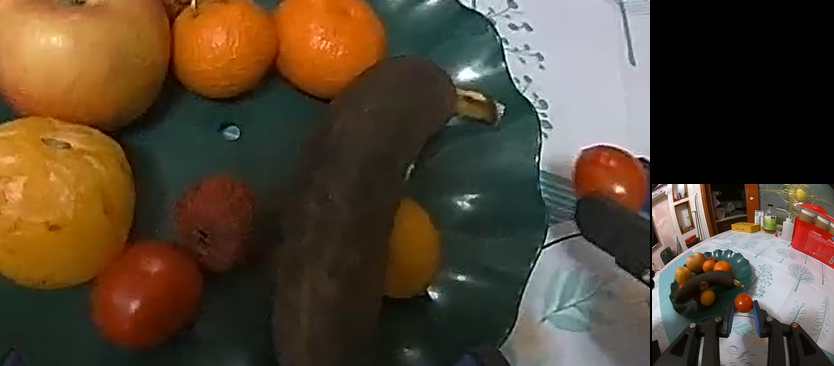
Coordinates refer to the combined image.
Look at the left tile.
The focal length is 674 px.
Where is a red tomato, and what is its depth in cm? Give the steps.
Location: (146, 295)
Edge pixels: (106, 338), (188, 255)
Span in pixels = √((188 - 106)² + (338 - 255)²) = 117 px
Physical span ≈ 3.6 cm
Depth = focal length · physical span / span in pixels = 674 · 3.6 / 117 = 20.7 cm
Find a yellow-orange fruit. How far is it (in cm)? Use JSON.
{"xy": [46, 204], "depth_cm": 18.4}
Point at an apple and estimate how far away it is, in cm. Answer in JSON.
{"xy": [75, 37], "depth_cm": 19.9}
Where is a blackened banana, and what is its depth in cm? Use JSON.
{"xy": [347, 229], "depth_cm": 18.8}
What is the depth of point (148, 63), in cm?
21.6
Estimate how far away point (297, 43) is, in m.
0.24
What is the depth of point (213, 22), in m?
0.23
